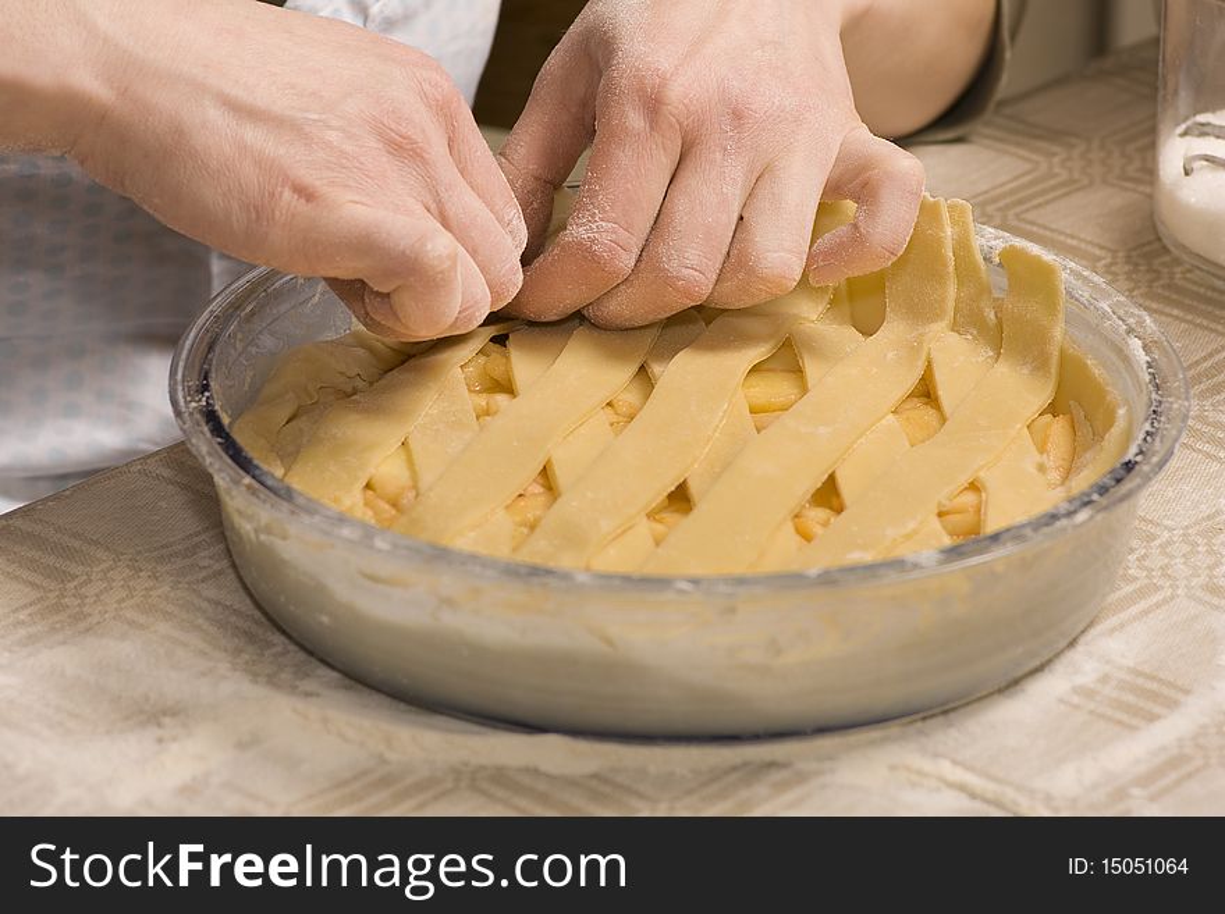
1. Estimate the distance from the camera to the lattice dough strip at pixel (x=823, y=418).
A) 46.0 cm B) 30.1 cm C) 70.2 cm
C
2. Which is more close to camera, the raw pastry dough or the glass pie dish?
A) the raw pastry dough B) the glass pie dish
B
3. Can you tell me whether the point at (x=886, y=205) or the point at (x=489, y=636) is closer to the camera?
A) the point at (x=489, y=636) B) the point at (x=886, y=205)
A
4. How far is the raw pastry dough at pixel (x=714, y=422) from the glass pie dish at pixel (x=666, y=618)?
A) 5.5 cm B) 10.7 cm
B
5. Compute the depth of the point at (x=503, y=708) in camera coordinates.
A) 64.2 cm B) 39.1 cm C) 23.8 cm D) 105.3 cm
A
6. Judging from the image, how far is the point at (x=219, y=619) from the lattice dough strip at pixel (x=823, y=418)?
A) 5.9 cm B) 18.0 cm C) 3.3 cm D) 10.3 cm
B
7. Please give distance of the point at (x=503, y=708) from the point at (x=886, y=205).
A) 37.4 cm B) 20.4 cm
B
